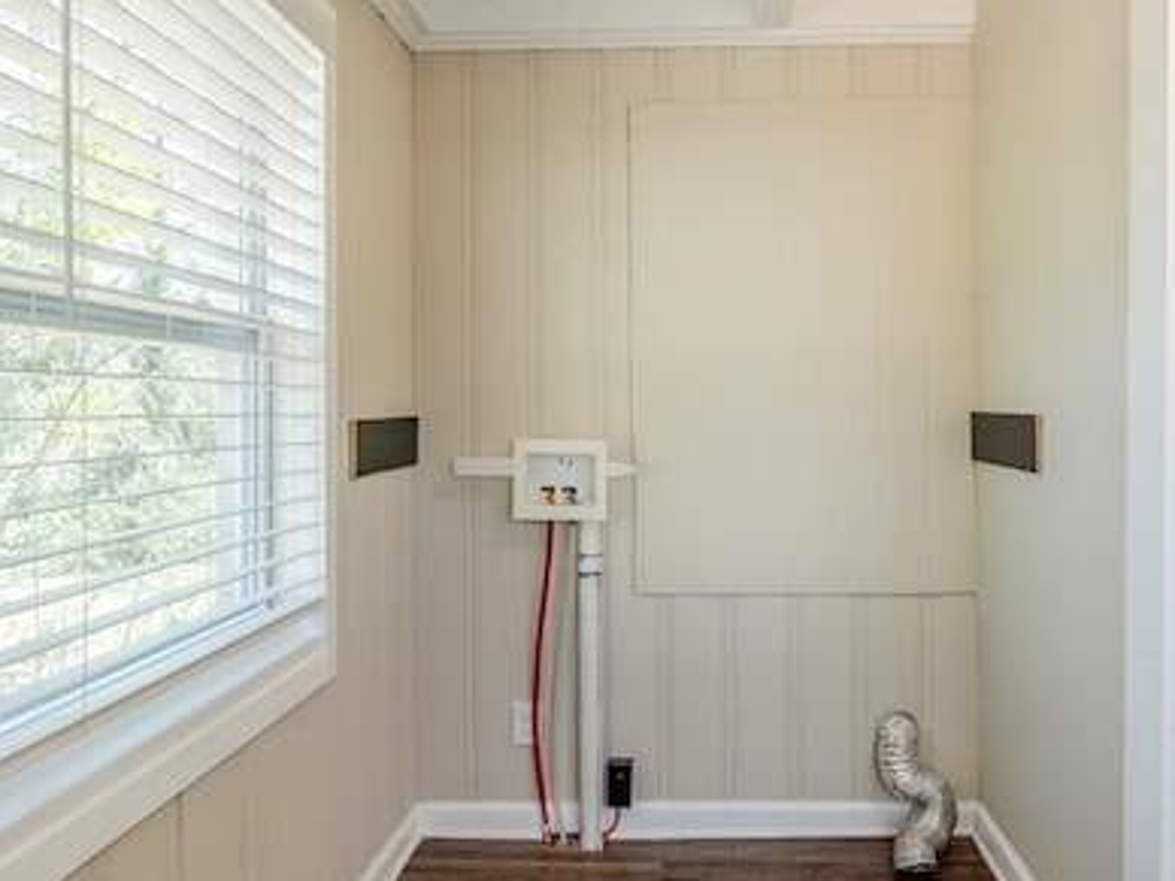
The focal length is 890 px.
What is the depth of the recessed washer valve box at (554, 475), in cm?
241.8
